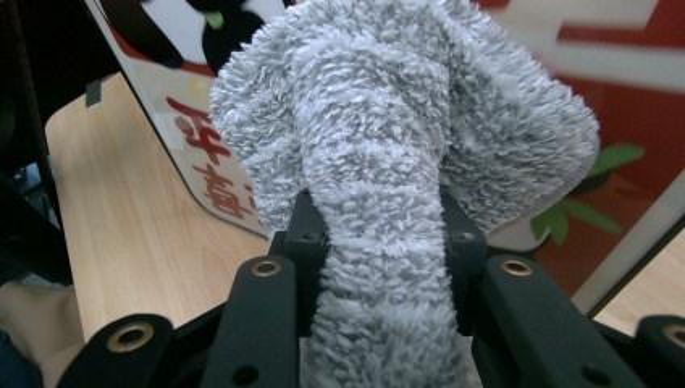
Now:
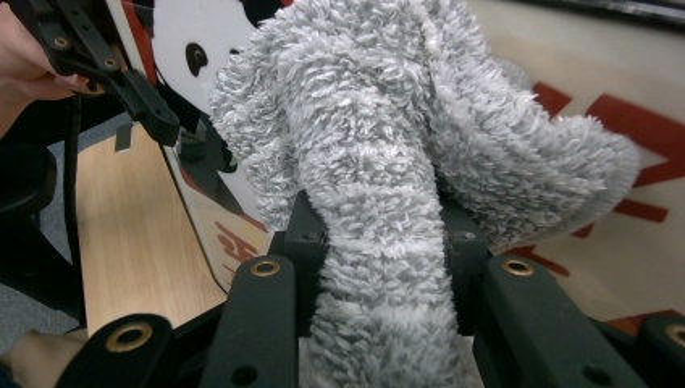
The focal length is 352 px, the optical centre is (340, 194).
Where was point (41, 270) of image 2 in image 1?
[25, 233]
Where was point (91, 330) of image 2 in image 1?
[75, 274]
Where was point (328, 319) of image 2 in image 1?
moved
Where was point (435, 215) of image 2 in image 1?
moved
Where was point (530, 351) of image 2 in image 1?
on the gripper
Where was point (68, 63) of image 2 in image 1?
out of view
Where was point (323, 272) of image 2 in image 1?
moved
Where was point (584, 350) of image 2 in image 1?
on the gripper
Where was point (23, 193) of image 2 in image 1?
out of view
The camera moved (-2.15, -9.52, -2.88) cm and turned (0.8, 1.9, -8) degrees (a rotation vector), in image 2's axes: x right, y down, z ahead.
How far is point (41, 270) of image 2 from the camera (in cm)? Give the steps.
In image 1: (25, 233)
Lens distortion: small
Without the rotation = (25, 233) rotated by (-0.8, -1.9, 8) degrees = (0, 193)
Parallax in y = 193 − 270 = -77 px
Pixels from centre = 193 − 194 = -1 px
Depth = (focal length × move down − pixels from centre × move ahead) ÷ parallax = (352 × (-9.52) − (-1) × (-2.88)) ÷ (-77) = (-3351.04 − 2.88) ÷ (-77) = -3353.92 ÷ (-77) = 43.6 cm
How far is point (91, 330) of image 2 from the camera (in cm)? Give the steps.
In image 1: (75, 274)
Lens distortion: small
Without the rotation = (75, 274) rotated by (-0.8, -1.9, 8) degrees = (46, 242)
Parallax in y = 242 − 330 = -88 px
Pixels from centre = 242 − 194 = 48 px
Depth = (focal length × move down − pixels from centre × move ahead) ÷ parallax = (352 × (-9.52) − 48 × (-2.88)) ÷ (-88) = (-3351.04 − (-138.24)) ÷ (-88) = -3212.8 ÷ (-88) = 36.5 cm
